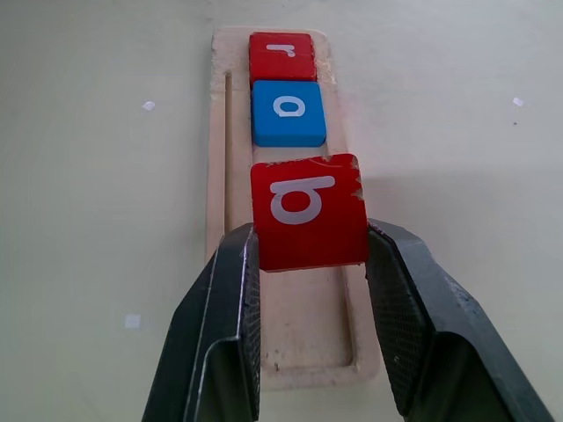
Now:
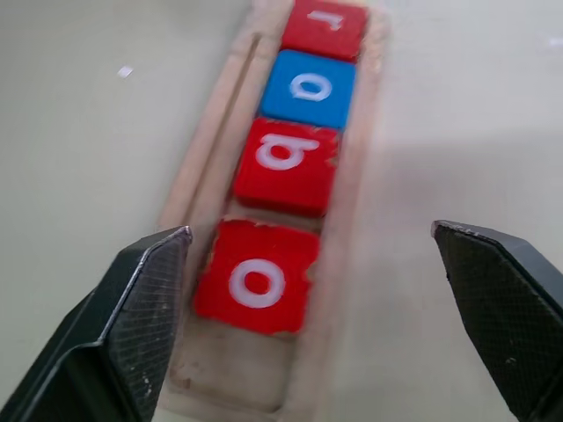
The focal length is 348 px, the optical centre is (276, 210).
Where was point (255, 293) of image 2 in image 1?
moved
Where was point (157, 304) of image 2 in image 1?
on the gripper
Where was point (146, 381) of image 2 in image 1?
on the gripper
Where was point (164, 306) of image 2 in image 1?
on the gripper
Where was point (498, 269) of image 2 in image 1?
on the gripper
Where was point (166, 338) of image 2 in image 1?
on the gripper
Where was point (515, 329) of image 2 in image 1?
on the gripper
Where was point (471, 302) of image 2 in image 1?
on the gripper
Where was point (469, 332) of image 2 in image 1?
on the gripper
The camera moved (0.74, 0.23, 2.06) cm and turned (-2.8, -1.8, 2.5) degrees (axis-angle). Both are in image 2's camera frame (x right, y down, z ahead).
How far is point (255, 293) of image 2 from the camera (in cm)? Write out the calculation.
Same point in image 1: it moved, so can't triangulate
Estimated depth ≈ 9.6 cm
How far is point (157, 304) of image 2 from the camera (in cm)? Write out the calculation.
Same point in image 1: it moves with the camera, so can't triangulate
Estimated depth ≈ 7.3 cm
